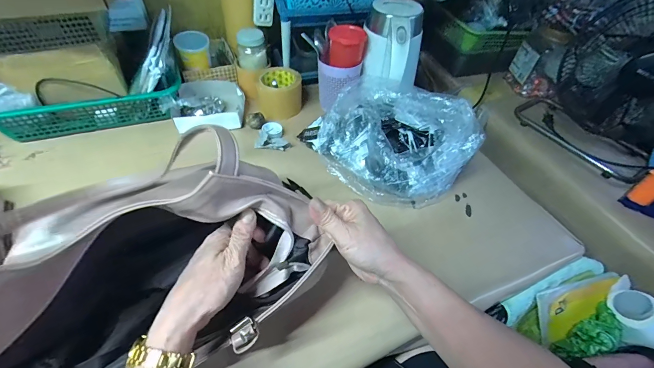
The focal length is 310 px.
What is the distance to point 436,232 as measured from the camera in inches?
21.22

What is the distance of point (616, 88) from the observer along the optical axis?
2.194 ft

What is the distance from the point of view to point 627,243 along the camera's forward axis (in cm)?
58.9

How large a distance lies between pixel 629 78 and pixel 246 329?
839 millimetres

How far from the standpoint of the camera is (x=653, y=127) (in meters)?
0.645

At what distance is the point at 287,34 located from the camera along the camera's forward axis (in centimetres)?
68.4

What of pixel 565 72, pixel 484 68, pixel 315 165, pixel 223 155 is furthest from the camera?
pixel 484 68

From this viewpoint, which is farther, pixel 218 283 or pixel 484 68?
pixel 484 68

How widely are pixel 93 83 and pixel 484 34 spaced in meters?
0.928

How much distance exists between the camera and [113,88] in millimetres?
637

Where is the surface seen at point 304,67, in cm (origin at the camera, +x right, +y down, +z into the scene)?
(-6.0, -31.5, 83.6)

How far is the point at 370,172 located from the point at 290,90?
28.9 cm

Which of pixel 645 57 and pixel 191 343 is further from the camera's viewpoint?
pixel 645 57

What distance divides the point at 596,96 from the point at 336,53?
0.593 meters

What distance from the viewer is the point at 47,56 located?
559 millimetres

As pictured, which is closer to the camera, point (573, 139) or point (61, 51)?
point (61, 51)

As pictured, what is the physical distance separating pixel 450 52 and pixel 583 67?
34.7cm

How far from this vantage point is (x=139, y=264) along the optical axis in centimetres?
34.3

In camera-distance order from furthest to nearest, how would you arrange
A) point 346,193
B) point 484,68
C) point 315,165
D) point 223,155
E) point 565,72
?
point 484,68
point 565,72
point 315,165
point 346,193
point 223,155

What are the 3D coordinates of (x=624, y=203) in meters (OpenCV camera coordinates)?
(0.594, 0.039, 0.617)

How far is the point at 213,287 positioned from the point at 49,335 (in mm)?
163

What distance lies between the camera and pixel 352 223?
12.56 inches

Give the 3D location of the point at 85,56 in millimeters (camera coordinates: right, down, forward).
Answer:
(-459, -243, 587)
